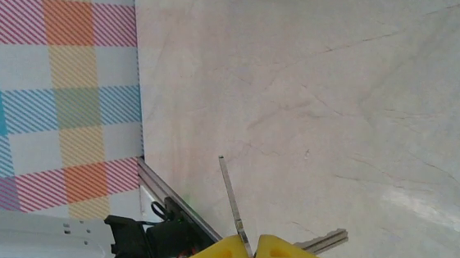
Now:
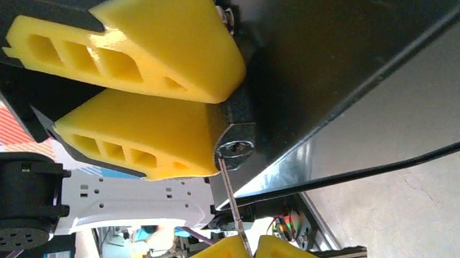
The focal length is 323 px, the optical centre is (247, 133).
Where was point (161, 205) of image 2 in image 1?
[45, 251]
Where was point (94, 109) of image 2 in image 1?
out of view
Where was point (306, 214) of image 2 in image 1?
[206, 241]
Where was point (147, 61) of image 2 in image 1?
out of view
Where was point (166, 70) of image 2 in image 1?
out of view
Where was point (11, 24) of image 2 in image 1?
out of view
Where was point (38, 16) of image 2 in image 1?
out of view
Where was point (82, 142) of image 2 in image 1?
out of view
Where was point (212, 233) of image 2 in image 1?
out of view
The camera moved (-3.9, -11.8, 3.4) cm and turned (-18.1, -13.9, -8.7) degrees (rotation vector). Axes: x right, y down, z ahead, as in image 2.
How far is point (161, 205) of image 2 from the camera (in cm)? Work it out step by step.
In image 1: (45, 251)
Lens distortion: small
With the camera's turn undone = (45, 251) rotated by (18.1, 13.9, 8.7) degrees = (142, 116)
Parallax in y = 116 - 205 = -89 px
Pixels from centre = 116 - 133 = -17 px
Depth = (focal length * move down - pixels from centre * move ahead) / parallax = (323 * (-11.8) - (-17) * 3.4) / (-89) = (-3811.4 - (-57.8)) / (-89) = -3753.6 / (-89) = 42.2 cm
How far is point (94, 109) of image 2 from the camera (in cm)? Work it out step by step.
In image 1: out of view, so can't triangulate
Estimated depth ~ 12.1 cm
